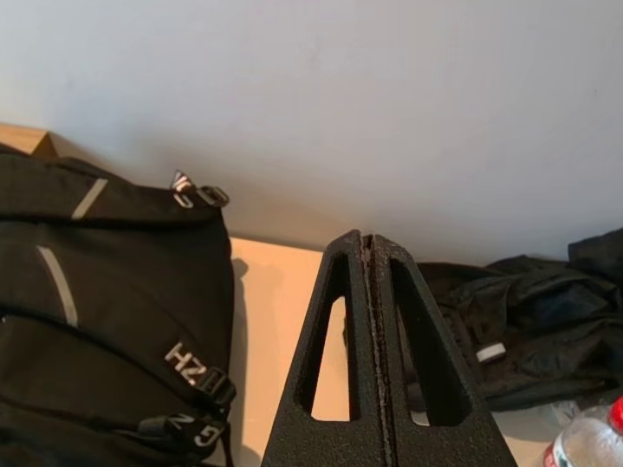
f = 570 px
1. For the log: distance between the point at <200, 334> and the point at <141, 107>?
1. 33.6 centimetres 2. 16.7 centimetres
1.
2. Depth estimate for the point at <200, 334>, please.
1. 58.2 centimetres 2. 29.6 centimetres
1.
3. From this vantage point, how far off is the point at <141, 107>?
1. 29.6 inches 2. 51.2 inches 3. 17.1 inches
1.
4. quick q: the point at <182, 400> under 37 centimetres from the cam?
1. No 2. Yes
1.
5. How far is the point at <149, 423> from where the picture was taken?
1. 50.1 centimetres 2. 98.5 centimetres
1.
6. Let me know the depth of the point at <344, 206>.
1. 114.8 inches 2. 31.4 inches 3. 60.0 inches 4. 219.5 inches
2.
